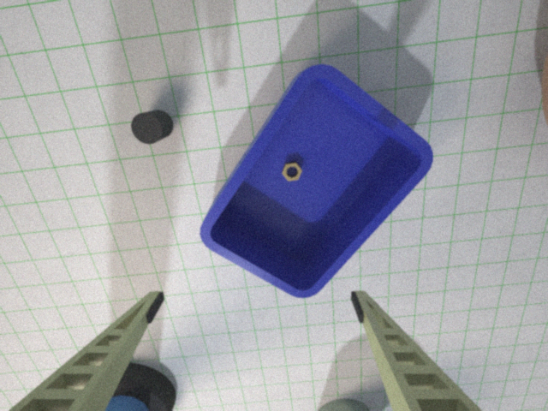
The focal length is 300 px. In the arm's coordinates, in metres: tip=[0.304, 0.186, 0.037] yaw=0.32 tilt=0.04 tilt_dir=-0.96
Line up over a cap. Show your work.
Cap: at (151, 126)
Where the gripper would land: (263, 214)
Offset right in the image ≈ -0.069 m
Offset up in the image ≈ 0.072 m
Image right, in the arm's axes = (cos(yaw), sin(yaw)) = (cos(0.32), sin(0.32)) = (0.949, 0.315)
Image up, in the arm's axes = (-sin(yaw), cos(yaw)) = (-0.315, 0.949)
Move = offset right × image right + offset up × image up = -0.069 × (0.949, 0.315) + 0.072 × (-0.315, 0.949) = (-0.088, 0.047) m
Target = tip + move = (0.304, 0.186) + (-0.088, 0.047) = (0.216, 0.233) m
Length of the move = √((-0.088)² + 0.047²) = 0.100 m
Lined up already (within 0.02 m)? 0.100 ≥ 0.02, so no
